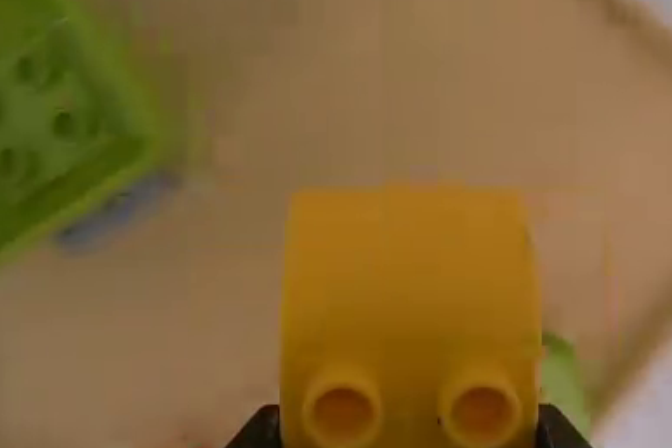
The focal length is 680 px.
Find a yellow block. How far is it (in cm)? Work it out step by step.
Pixel: (410, 309)
Edges: (282, 398), (537, 398)
Apparent size = 537 − 282 = 255 px
Actual size ≈ 3.1 cm
Depth = focal length × actual size / apparent size = 680 × 3.1 / 255 = 8.3 cm
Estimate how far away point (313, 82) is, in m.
0.191
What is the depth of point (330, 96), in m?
0.191
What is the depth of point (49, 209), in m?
0.164
